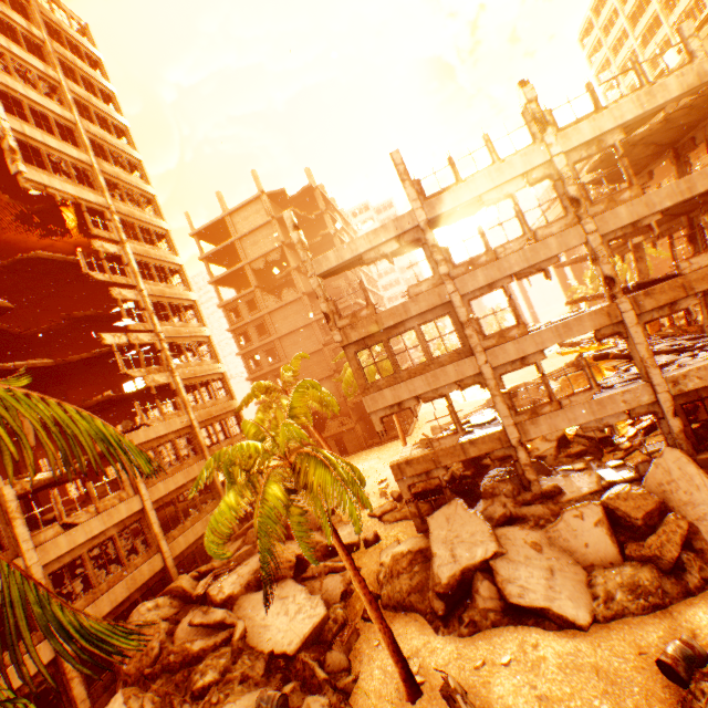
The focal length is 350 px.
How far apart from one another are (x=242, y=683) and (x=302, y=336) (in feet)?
103

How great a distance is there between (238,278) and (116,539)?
33.5 m

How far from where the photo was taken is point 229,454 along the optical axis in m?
9.18

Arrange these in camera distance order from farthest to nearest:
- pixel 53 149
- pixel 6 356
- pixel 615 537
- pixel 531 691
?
pixel 6 356
pixel 53 149
pixel 615 537
pixel 531 691

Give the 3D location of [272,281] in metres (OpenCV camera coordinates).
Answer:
(-10.57, -9.42, 46.03)

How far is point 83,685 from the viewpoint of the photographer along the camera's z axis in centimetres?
1274

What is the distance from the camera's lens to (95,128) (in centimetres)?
2464

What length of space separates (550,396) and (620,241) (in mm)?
14510

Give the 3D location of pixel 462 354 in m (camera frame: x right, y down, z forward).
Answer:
(4.26, 0.02, 13.85)

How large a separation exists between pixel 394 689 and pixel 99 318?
85.5 feet

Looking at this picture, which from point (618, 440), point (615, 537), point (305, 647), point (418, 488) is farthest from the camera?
point (418, 488)

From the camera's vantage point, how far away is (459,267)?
13.7 m

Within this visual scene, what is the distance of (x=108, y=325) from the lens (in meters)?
26.5

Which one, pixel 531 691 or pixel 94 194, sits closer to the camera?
pixel 531 691

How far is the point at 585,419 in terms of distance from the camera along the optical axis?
12.8m

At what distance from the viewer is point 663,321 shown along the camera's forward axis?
1119 inches

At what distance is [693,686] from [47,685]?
76.5ft

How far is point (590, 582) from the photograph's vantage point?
989 cm

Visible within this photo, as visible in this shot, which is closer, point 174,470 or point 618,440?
point 618,440

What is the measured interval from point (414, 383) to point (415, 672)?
890 cm

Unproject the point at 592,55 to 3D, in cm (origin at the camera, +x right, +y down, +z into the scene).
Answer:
(3607, -4511, 5356)

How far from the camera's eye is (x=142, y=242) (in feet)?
81.4
